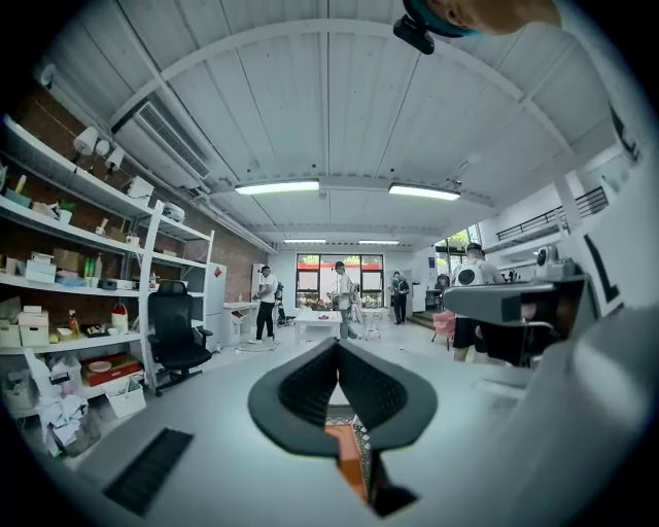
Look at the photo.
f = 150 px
From where the picture was taken, pixel x=220, y=143 is about 1.4 m away.
The camera is separated from pixel x=283, y=133 by 1.5 m.
Of pixel x=409, y=302 and pixel x=209, y=246, the one sitting further away is pixel x=409, y=302.
From the viewpoint of this photo, pixel x=459, y=194 is 1.8 m away.
